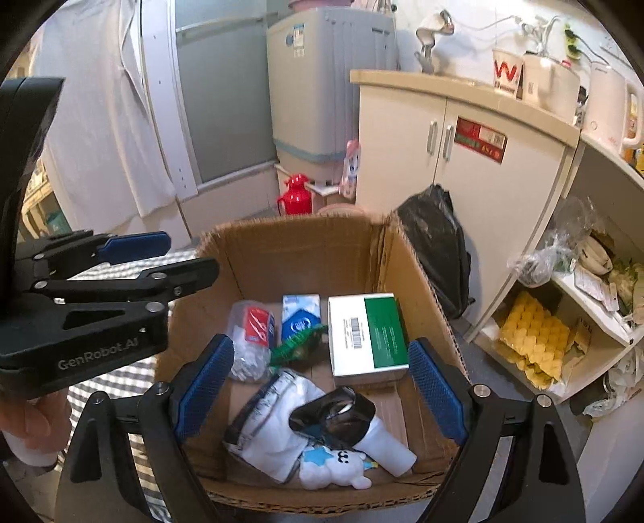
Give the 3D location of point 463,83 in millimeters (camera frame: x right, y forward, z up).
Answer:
(342, 398, 451)

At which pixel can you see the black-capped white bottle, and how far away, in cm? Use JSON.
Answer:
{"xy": [346, 418], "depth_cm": 19.9}

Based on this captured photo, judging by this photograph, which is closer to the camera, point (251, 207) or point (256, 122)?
point (256, 122)

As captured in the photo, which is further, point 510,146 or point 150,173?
point 150,173

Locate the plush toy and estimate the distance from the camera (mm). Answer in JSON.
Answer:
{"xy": [334, 467], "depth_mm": 176}

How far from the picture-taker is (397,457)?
189 mm

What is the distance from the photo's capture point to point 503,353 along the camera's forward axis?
0.637 meters

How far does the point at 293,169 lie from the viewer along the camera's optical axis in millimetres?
1146

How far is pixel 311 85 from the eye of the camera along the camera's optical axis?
727 millimetres

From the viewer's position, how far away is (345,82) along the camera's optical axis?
73.3cm

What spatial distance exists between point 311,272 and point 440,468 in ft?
0.915

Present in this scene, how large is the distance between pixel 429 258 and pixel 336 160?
0.588m

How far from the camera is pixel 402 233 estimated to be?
0.851 feet

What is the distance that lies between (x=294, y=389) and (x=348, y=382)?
0.057m

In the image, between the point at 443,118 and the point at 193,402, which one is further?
the point at 443,118

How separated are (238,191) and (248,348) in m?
1.221

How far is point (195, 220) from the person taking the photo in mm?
1241

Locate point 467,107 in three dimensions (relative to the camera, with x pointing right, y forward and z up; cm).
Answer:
(36.1, 44.1, 40.4)

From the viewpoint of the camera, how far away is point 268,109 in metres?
1.092
